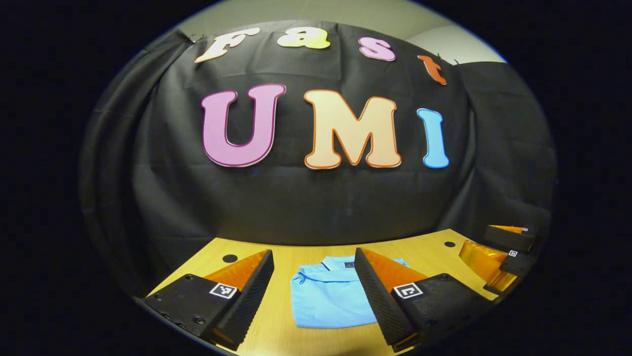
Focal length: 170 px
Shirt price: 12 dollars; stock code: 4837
how far away is the light blue polo shirt at (329, 299) from the point at (375, 80)
Answer:
80.2 centimetres
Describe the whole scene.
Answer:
A fisheye view shows a black gripper with orange parts and square markers over a light wooden table, with a folded light blue shirt between its fingers. Behind the table hangs a black cloth with large colourful letters spelling "Fast UMI". Part of another similar black and orange device is visible at the right.
How far from the camera would you say the light blue polo shirt at (329, 299) is?
Answer:
25.7 centimetres
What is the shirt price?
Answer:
12 dollars
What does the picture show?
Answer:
A gripper reaches toward a folded blue shirt on a wooden table, in front of a black backdrop with colourful letters.
At what distance from the camera does the point at (330, 89) appear?
Answer:
48.4 centimetres
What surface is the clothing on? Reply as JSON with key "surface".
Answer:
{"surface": "light wooden table"}
